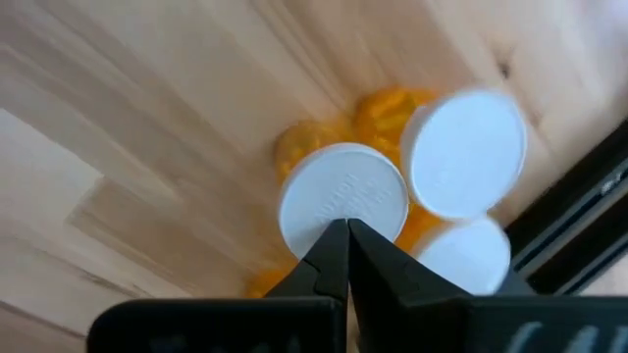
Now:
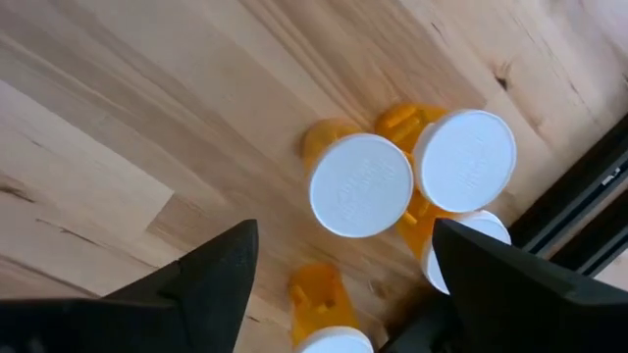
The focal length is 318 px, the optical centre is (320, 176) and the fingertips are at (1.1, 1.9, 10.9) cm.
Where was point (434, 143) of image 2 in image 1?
[425, 134]
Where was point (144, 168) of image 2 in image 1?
[66, 145]
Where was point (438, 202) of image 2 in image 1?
[431, 207]
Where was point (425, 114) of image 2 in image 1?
[415, 100]
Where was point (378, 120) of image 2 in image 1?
[361, 102]
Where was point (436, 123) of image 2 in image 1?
[427, 106]
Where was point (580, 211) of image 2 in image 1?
[576, 219]
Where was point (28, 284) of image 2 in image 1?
out of view
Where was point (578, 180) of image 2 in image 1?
[576, 186]
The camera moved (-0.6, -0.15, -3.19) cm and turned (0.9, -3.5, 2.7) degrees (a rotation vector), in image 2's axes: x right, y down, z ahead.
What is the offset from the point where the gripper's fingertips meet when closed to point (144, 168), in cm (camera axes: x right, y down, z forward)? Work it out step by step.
In image 1: (66, 145)
Lens distortion: small
Corrected for the turn = (66, 145) rotated by (-0.9, 3.5, -2.7) degrees = (96, 162)
Shift in x = 96 - 144 = -48 px
Pixels from centre = 96 - 320 = -224 px
Depth = (focal length * move right - pixels from centre * move ahead) / shift = (318 * (-0.6) - (-224) * (-3.19)) / (-48) = (-190.8 - 714.56) / (-48) = -905.36 / (-48) = 18.9 cm
Right of the camera = (x - centre x) * depth / focal length = (144 - 320) * 18.9 / 318 = -10.5 cm
Down from the camera = (y - centre y) * depth / focal length = (168 - 176) * 18.9 / 318 = -0.5 cm
From the fingertips = (right, down, depth) - fingertips = (-10.5, -0.5, 18.9) - (1.1, 1.9, 10.9) = (-11.6, -2.4, 8.0) cm
Between the fingers? no
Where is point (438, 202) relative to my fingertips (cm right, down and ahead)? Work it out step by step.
In image 1: (431, 207)
Lens distortion: small
Corrected for the turn = (431, 207) rotated by (-0.9, 3.5, -2.7) degrees = (455, 207)
Shift in x = 455 - 438 = 17 px
Pixels from centre = 455 - 320 = 135 px
Depth = (focal length * move right - pixels from centre * move ahead) / shift = (318 * (-0.6) - 135 * (-3.19)) / 17 = (-190.8 - (-430.65)) / 17 = 239.85 / 17 = 14.1 cm
Right of the camera = (x - centre x) * depth / focal length = (438 - 320) * 14.1 / 318 = 5.2 cm
Down from the camera = (y - centre y) * depth / focal length = (202 - 176) * 14.1 / 318 = 1.2 cm
From the fingertips = (right, down, depth) - fingertips = (5.2, 1.2, 14.1) - (1.1, 1.9, 10.9) = (4.1, -0.7, 3.2) cm
Between the fingers? no
